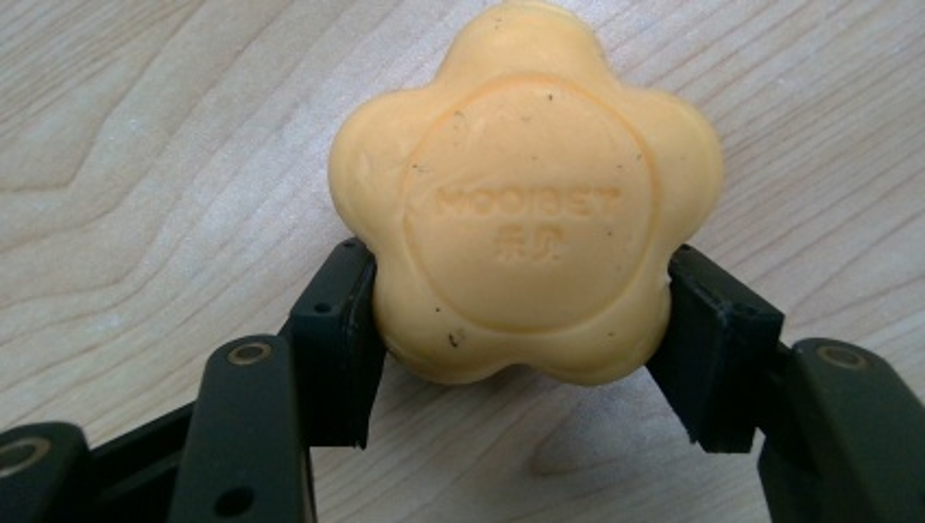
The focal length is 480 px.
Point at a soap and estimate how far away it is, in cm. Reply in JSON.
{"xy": [524, 175], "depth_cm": 5.9}
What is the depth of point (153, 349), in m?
0.113
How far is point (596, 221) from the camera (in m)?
0.061
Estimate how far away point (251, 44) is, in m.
0.102
